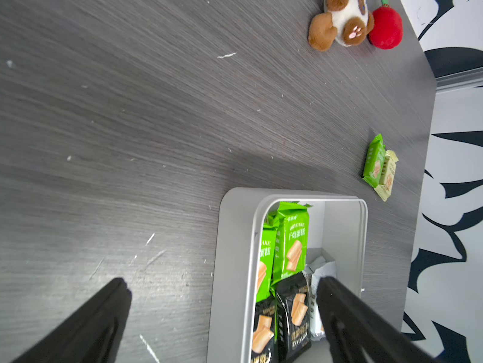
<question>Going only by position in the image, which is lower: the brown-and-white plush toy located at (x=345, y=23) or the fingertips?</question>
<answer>the fingertips</answer>
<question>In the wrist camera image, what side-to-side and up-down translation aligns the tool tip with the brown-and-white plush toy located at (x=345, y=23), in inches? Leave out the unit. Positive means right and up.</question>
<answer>6.5, 5.3</answer>
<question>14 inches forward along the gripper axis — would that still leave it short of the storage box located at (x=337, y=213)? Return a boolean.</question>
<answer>false</answer>
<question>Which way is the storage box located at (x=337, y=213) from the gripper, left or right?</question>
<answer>right</answer>
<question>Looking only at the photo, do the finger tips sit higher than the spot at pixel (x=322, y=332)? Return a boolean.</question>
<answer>true</answer>
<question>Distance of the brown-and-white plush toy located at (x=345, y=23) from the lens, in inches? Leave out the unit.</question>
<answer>10.2</answer>
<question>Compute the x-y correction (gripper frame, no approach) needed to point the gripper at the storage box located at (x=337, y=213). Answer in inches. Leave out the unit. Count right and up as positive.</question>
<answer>6.7, -3.3</answer>
